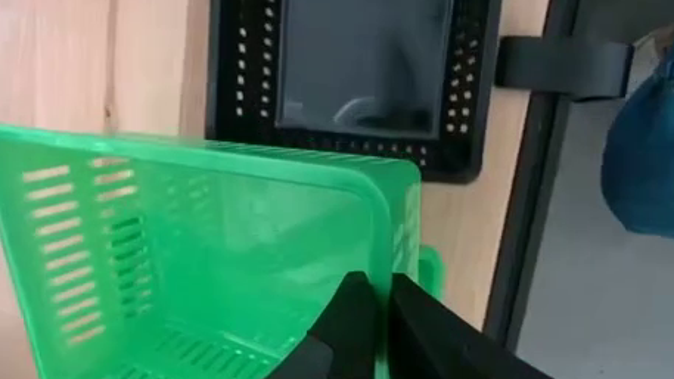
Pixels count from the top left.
depth to pixel 502,298	26.1 centimeters.
pixel 488,350 depth	6.6 centimeters.
pixel 120,111 distance from viewpoint	28.4 centimeters.
3D dist pixel 502,298 to pixel 488,350	21.0 centimeters.
distance between pixel 515,294 and pixel 320,373	22.7 centimeters.
farther from viewpoint pixel 320,373 vs pixel 490,115	Pixel 490,115.
pixel 120,111 / pixel 22,115 distance	6.7 centimeters.
